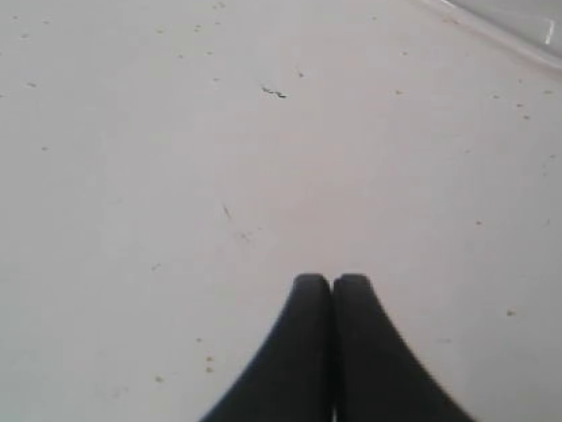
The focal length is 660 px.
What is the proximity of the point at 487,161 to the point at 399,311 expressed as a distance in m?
0.08

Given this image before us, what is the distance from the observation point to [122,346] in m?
0.24

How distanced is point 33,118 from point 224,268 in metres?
0.14

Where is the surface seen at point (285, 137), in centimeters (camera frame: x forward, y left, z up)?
(28.8, -0.2, 3.2)

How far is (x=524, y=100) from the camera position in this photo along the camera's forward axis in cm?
28.1

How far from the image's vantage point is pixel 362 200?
0.852 feet

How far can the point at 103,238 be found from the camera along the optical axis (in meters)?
0.27

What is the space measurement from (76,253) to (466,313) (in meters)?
0.15

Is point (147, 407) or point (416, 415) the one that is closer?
point (416, 415)

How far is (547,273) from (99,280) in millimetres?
161

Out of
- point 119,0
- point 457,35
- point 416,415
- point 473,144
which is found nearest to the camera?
point 416,415

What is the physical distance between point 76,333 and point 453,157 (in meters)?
0.16

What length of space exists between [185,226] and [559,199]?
0.14 m

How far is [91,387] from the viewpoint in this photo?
229 millimetres

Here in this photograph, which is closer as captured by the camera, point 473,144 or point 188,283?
point 188,283

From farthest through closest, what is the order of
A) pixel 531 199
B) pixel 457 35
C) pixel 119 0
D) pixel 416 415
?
pixel 119 0 > pixel 457 35 > pixel 531 199 > pixel 416 415

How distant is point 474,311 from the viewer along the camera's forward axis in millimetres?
223

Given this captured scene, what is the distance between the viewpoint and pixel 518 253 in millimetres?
234

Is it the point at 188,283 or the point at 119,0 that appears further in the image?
the point at 119,0

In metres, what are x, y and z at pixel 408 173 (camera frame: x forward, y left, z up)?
(0.265, -0.051, 0.015)

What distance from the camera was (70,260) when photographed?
26.4 cm

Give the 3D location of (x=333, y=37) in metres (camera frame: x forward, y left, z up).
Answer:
(0.326, -0.026, 0.087)

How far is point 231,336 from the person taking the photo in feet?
0.76
